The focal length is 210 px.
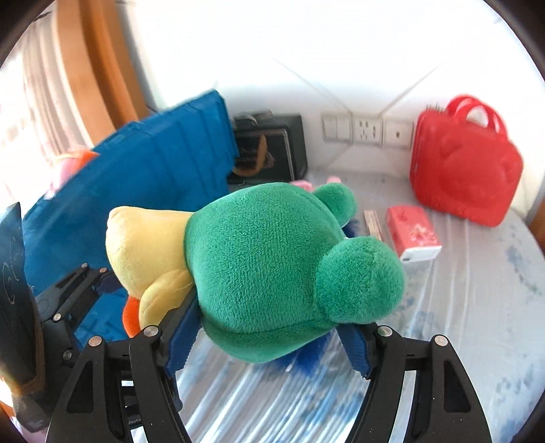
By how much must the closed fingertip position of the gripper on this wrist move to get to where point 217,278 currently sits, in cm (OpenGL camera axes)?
(-2.7, 1.5, 3.3)

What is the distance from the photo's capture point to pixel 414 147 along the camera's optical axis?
376 millimetres

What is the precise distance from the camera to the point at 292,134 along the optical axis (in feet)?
1.493

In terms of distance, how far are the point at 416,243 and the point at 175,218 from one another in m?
0.369

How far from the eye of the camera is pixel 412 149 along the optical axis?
437 millimetres

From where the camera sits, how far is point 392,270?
0.072 metres

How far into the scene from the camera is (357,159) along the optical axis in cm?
53.8

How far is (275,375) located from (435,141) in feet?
1.674

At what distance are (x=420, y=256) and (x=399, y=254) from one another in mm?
43

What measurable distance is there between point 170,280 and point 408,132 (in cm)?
58.8

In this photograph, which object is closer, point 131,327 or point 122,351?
point 122,351

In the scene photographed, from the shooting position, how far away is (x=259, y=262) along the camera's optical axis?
92 mm

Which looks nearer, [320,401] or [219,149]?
[320,401]

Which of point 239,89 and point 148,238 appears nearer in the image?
point 148,238

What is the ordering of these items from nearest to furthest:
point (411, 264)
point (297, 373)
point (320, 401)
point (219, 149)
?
point (320, 401) < point (297, 373) < point (411, 264) < point (219, 149)

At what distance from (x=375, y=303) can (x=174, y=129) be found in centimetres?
36.0

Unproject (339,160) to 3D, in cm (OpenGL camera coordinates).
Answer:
(20.1, 21.0, -56.1)

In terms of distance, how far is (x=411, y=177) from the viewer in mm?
431

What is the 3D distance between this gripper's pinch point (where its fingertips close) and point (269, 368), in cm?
21.3

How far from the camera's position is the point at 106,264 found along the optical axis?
0.232 metres

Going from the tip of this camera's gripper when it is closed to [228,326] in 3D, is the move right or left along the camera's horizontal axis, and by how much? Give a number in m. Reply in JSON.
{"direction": "left", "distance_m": 0.021}

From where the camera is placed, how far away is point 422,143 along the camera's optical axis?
32.7 cm

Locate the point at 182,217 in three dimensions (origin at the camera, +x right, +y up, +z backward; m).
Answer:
(-0.062, 0.011, -0.138)

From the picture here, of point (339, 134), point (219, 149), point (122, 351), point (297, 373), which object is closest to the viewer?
point (122, 351)

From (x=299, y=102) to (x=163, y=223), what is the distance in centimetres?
51.2

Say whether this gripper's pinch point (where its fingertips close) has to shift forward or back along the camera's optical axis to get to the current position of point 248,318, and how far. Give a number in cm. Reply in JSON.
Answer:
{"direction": "back", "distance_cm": 4.2}

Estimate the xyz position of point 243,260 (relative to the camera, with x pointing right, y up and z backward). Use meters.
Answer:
(-0.012, -0.013, -0.094)
